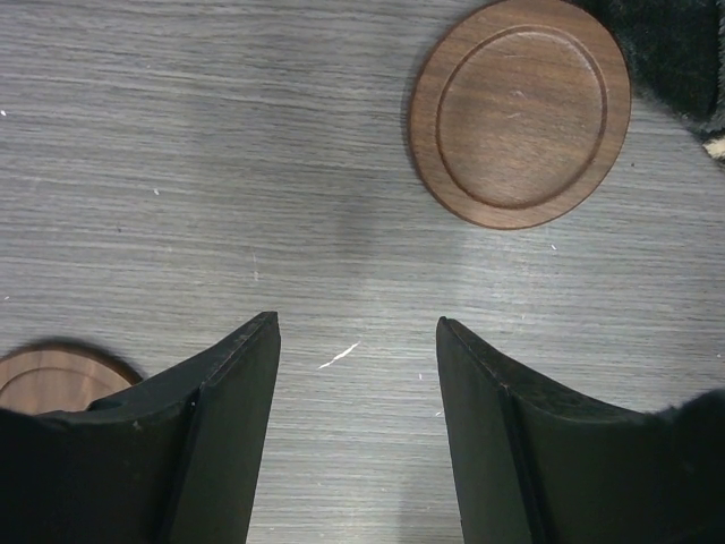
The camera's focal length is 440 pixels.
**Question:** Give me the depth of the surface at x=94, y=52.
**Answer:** 17.3 cm.

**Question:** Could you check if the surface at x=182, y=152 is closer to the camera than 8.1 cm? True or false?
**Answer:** False.

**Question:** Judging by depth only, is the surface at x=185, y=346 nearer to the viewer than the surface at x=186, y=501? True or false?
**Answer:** False.

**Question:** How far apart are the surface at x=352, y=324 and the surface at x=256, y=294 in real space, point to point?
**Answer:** 4.7 cm.

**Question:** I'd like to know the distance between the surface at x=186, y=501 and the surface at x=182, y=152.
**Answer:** 15.1 cm.

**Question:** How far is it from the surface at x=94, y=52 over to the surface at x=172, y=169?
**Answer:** 5.1 cm.

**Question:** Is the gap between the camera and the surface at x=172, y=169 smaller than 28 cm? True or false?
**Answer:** True.

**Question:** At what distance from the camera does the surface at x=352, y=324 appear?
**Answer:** 21.2 cm.

